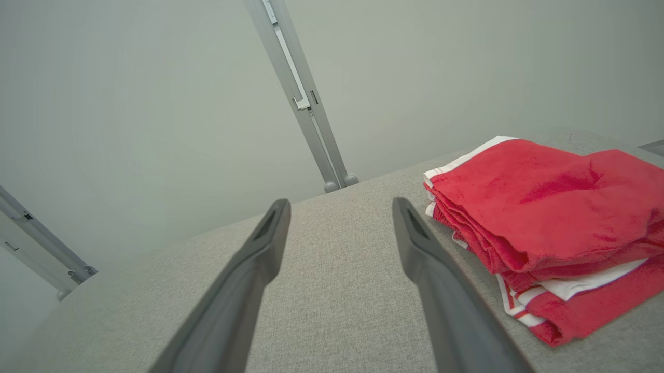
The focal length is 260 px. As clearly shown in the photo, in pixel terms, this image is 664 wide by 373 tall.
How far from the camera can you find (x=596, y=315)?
0.567 ft

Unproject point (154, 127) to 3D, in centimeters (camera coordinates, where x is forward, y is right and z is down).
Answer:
(68.0, -48.0, -15.7)

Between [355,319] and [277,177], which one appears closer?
[355,319]

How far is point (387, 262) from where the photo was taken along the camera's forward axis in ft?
0.93

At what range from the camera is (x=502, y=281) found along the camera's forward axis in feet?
0.72

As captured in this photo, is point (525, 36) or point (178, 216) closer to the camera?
point (525, 36)

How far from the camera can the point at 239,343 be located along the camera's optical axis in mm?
62

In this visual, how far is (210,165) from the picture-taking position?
0.74 m

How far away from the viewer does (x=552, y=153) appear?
0.813ft

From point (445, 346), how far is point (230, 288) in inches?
2.21

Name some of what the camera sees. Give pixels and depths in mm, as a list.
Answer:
- garment [549, 217]: 198 mm

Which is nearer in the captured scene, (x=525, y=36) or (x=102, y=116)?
(x=525, y=36)

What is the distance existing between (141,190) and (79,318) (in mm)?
457

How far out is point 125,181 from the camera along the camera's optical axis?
0.76 m

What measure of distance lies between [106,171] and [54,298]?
46.9cm

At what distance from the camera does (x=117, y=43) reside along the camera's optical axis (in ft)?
1.87

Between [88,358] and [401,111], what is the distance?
0.75 m

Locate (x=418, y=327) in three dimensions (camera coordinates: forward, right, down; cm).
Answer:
(21.7, 7.4, 12.2)
